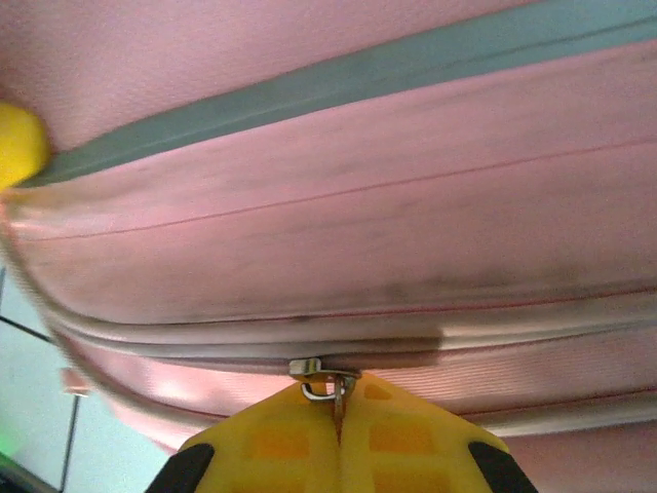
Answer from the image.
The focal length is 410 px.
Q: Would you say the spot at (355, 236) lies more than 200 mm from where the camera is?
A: No.
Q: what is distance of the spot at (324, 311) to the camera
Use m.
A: 0.097 m.
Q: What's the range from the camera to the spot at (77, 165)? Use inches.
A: 4.6 in.
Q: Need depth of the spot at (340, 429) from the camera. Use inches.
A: 2.7 in.
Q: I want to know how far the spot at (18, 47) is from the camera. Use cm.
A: 11.8 cm.
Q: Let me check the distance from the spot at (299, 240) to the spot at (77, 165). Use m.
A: 0.071 m.
